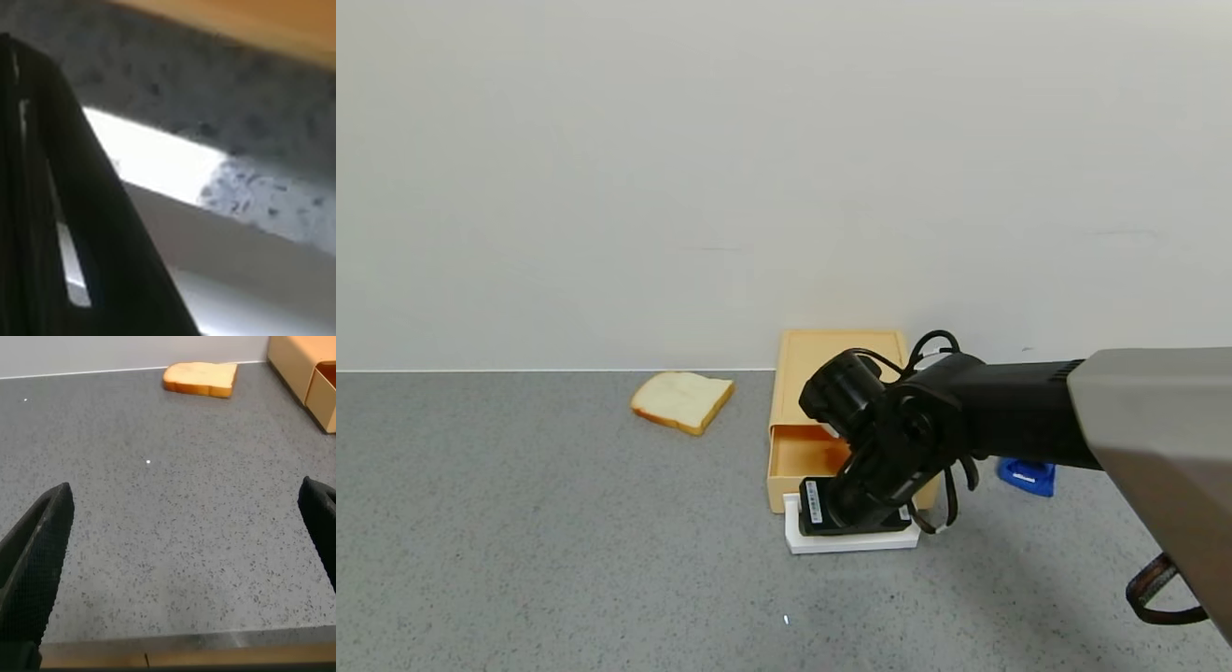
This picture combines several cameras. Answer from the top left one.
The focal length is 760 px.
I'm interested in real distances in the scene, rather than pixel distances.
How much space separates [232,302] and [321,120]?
0.038 metres

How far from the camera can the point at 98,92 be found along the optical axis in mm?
142

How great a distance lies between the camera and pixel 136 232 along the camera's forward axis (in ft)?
0.315

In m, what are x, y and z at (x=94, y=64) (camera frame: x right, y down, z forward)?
(-0.013, -0.019, 0.139)

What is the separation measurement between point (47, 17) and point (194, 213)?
0.151 feet

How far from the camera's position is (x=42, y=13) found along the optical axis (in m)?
0.134

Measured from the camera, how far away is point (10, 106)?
106 mm

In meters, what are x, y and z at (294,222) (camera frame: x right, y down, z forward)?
(0.022, 0.010, 0.155)

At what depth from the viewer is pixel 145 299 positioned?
8.9cm

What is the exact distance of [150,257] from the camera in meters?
0.094

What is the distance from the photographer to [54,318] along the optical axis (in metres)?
0.082

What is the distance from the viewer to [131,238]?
9.5cm

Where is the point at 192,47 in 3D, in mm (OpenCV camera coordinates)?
(4, -21, 137)

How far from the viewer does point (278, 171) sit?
0.485 ft
